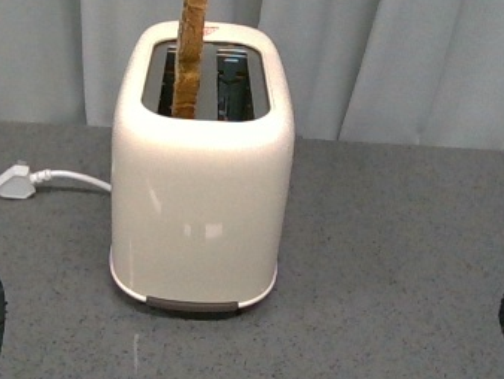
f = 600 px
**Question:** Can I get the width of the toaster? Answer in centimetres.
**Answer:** 12.1

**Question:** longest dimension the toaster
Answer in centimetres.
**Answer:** 24.8

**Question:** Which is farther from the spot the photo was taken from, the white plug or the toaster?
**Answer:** white plug

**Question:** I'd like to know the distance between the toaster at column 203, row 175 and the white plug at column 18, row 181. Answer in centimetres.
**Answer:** 25.6

